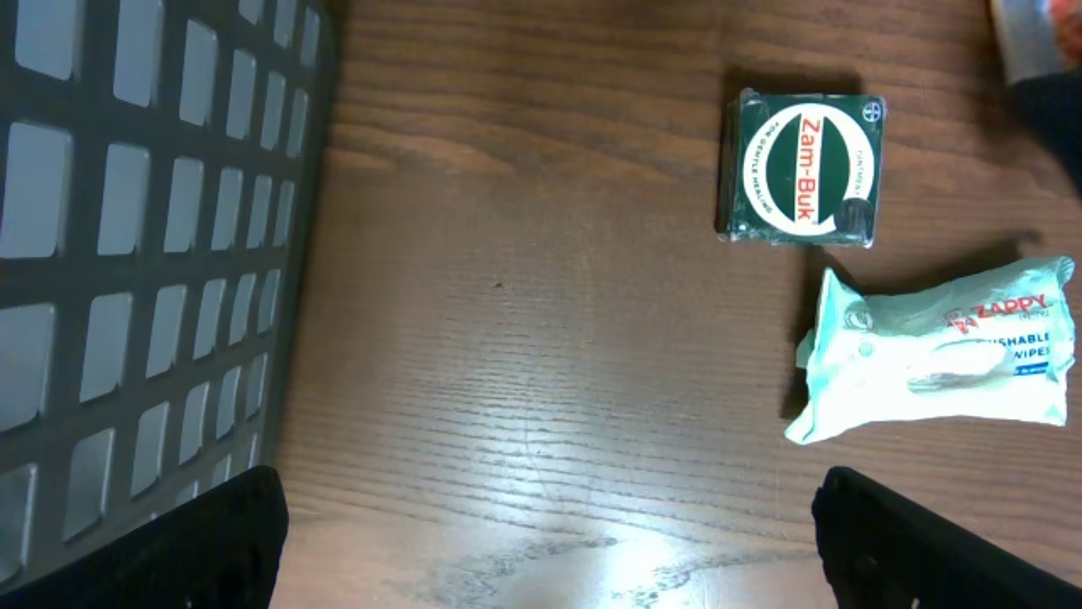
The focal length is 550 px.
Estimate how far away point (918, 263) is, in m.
0.257
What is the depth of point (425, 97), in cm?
26.4
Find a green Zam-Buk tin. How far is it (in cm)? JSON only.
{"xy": [802, 151], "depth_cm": 23.3}
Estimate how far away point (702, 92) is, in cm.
25.5
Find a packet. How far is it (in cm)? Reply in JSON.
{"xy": [956, 349], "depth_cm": 22.5}
